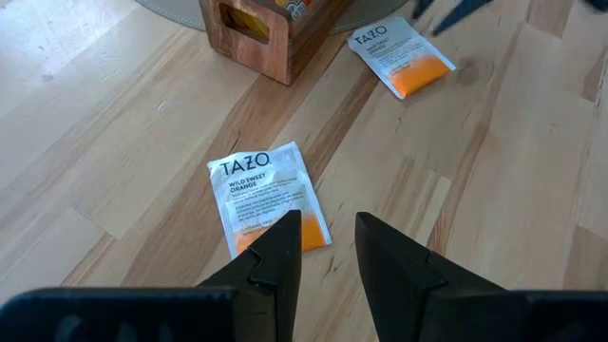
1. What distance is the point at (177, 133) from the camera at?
I'd estimate 23.1 centimetres.
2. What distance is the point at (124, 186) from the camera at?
I'd estimate 21.1 centimetres.
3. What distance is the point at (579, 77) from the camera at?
I'd estimate 28.9 centimetres.
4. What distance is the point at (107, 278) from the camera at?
I'd estimate 18.7 centimetres.
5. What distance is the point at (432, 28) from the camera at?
I'd estimate 29.9 centimetres.
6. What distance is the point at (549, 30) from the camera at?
I'd estimate 31.1 centimetres.
